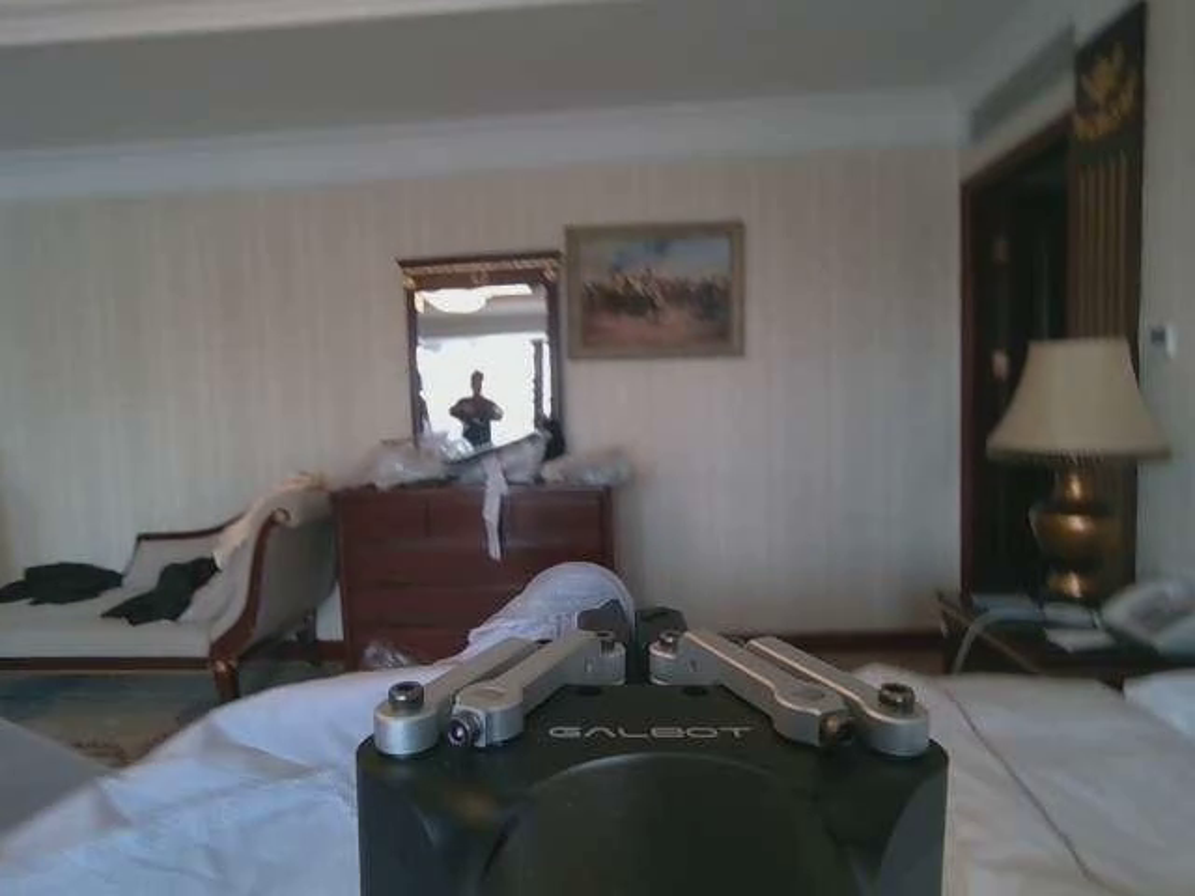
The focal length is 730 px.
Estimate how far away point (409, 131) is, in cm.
337.7
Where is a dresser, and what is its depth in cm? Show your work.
Pixel: (475, 560)
Edges: (338, 580), (613, 553)
Size in pixels = sqrt((613 - 338)^2 + (580 - 553)^2) = 276 px
Actual size: about 116.6 cm
Depth = focal length * actual size / size in pixels = 730 * 116.6 / 276 = 308.4 cm
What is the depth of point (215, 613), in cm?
289.5
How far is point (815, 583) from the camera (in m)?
3.427
